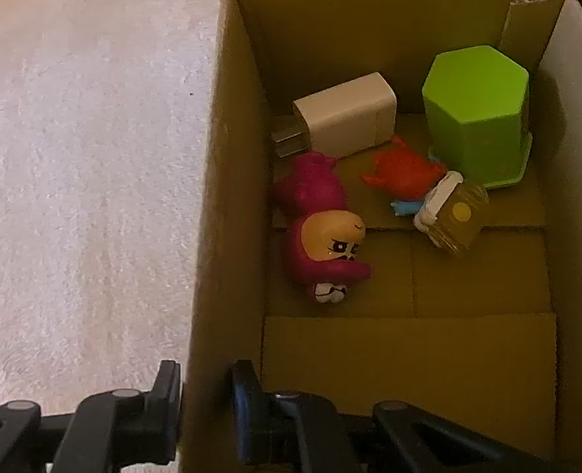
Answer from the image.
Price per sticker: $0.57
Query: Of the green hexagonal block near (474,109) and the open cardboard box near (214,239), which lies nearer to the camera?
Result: the open cardboard box
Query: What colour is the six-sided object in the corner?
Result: The six-sided object is bright green.
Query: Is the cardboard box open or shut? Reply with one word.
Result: Open
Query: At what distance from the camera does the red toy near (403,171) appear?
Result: roughly 19.9 centimeters
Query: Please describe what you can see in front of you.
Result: I'm looking down into a cardboard box standing on a pale, speckled surface. Several small items are gathered at its far end, including a dark pink figure with a tan face, a green hexagonal object, a small red item and a pale block. My dark gripper fingers are visible at the bottom, on either side of the box's wall.
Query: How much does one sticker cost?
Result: $0.57 per sticker
